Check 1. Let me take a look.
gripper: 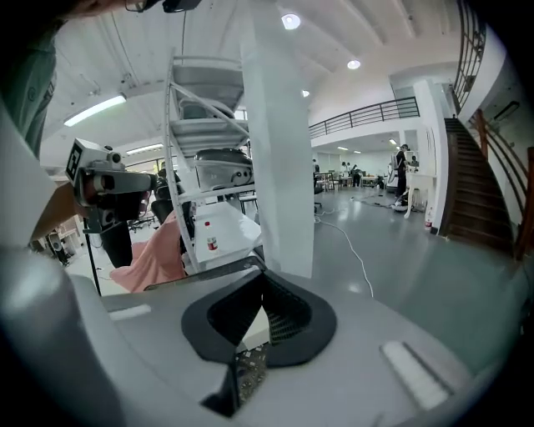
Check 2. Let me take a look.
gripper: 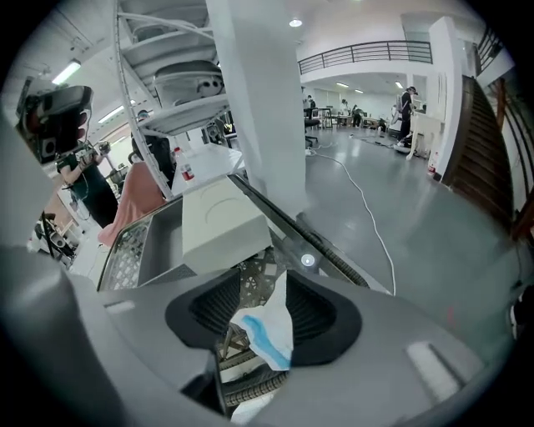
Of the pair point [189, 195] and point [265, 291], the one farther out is point [189, 195].
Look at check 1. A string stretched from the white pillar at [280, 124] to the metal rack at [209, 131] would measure 54.1 centimeters.
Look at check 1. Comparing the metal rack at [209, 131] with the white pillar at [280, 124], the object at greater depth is the metal rack.
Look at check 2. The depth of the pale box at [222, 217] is 22.1 centimeters.
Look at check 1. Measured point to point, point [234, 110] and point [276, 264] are 156.1 centimeters apart.
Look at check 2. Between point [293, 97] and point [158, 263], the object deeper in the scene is point [293, 97].
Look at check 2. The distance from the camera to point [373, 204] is 77.6 centimeters.
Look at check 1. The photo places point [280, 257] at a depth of 65.4 centimeters.
